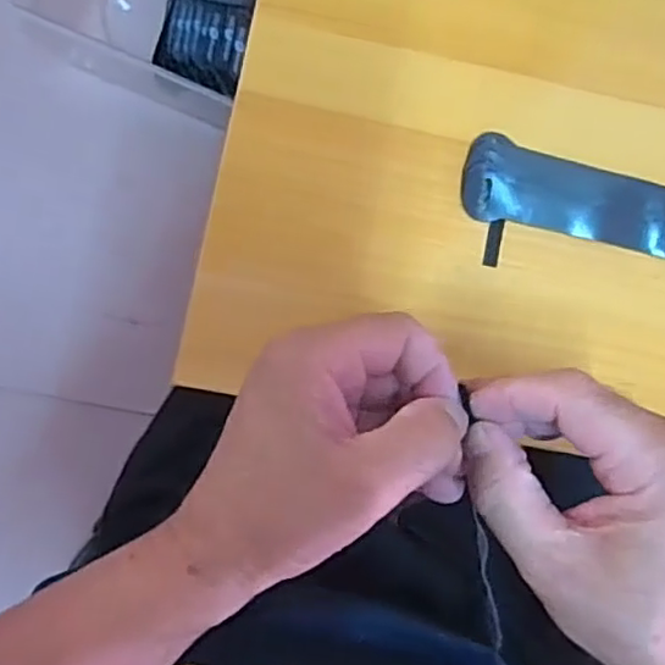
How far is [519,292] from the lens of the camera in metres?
0.418

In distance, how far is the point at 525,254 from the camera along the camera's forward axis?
1.388ft

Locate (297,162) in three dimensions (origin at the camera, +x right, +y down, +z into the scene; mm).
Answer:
(-18, -93, 421)

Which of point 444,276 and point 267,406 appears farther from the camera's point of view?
point 444,276

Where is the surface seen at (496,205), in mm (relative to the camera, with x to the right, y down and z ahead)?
(95, -73, 425)

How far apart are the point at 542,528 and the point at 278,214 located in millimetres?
231

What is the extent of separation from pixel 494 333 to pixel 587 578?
0.185 metres

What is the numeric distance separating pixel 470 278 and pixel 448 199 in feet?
0.155

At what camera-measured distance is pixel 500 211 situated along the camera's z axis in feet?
1.394

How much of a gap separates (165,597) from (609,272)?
0.296 m

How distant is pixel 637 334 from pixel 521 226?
0.091 meters

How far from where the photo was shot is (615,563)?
0.822 ft

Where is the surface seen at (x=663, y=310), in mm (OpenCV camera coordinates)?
(193, -13, 423)

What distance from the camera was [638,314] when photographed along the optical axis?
0.421 m

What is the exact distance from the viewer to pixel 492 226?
1.394 ft

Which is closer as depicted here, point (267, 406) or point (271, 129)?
point (267, 406)

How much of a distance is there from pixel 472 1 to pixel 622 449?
0.307 metres

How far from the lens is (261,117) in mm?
422

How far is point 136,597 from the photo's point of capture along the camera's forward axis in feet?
0.917

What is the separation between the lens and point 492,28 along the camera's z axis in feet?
1.449
